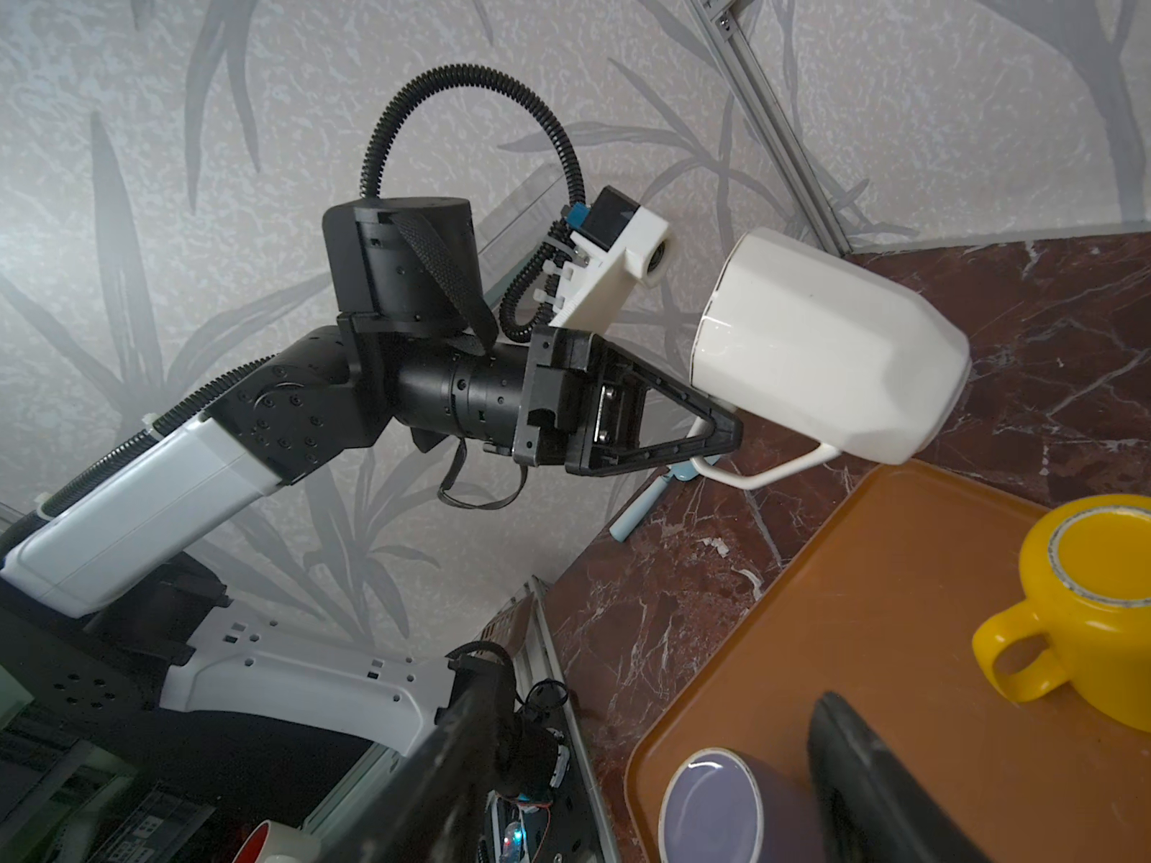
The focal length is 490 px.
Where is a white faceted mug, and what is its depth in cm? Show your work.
Location: (824, 373)
Edge pixels: (696, 335), (934, 434)
Size in pixels = √((934 - 696)² + (434 - 335)²) = 258 px
True size ≈ 11.0 cm
Distance from the camera = focal length · true size / size in pixels = 490 · 11.0 / 258 = 20.9 cm
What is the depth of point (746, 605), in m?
0.481
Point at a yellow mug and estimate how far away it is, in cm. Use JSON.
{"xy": [1137, 621], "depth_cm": 21.1}
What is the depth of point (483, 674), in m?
0.452
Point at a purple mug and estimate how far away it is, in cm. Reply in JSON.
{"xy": [719, 807], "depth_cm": 28.7}
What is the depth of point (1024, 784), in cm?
27.3
